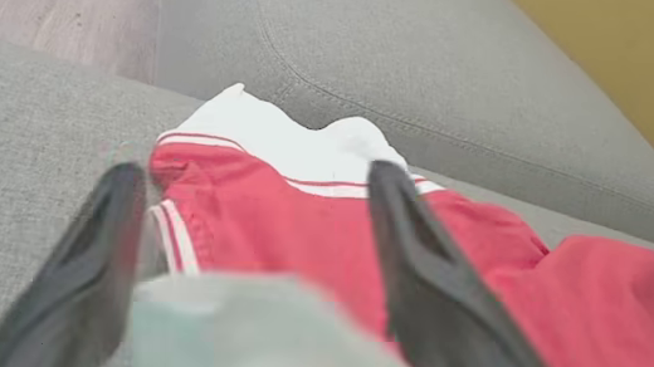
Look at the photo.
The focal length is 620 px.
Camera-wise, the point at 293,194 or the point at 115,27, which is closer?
The point at 293,194.
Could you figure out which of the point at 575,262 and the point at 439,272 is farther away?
The point at 575,262.
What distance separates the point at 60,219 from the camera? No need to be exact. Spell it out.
Twenty-one centimetres.
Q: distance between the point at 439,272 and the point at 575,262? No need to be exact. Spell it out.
Twenty-six centimetres.
